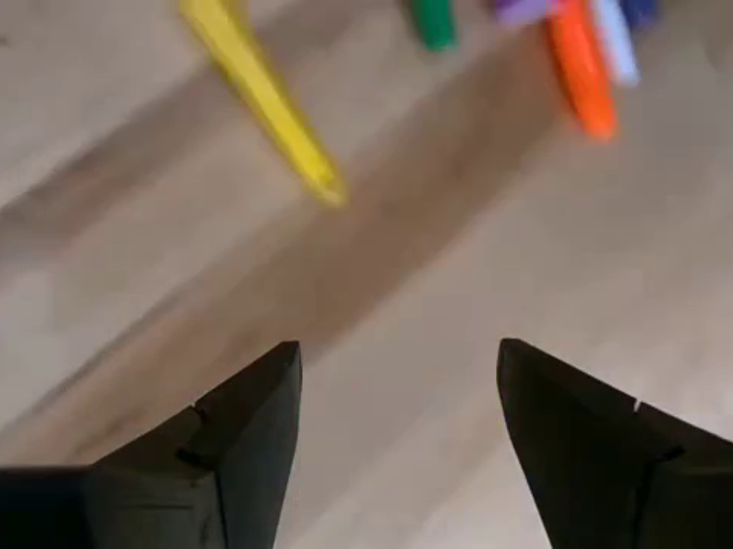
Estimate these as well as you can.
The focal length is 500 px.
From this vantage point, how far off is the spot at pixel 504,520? ~19.0 cm
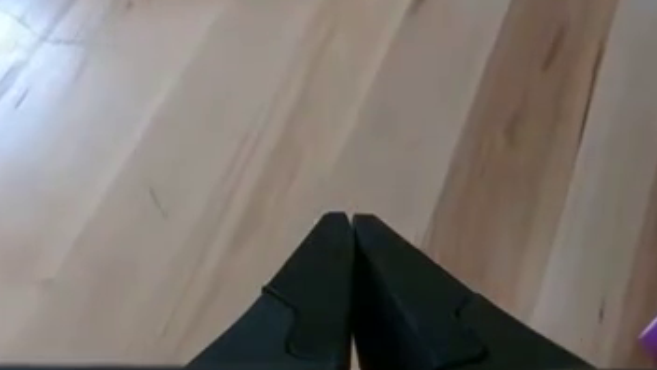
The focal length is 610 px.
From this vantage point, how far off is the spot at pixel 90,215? ~25.6 cm
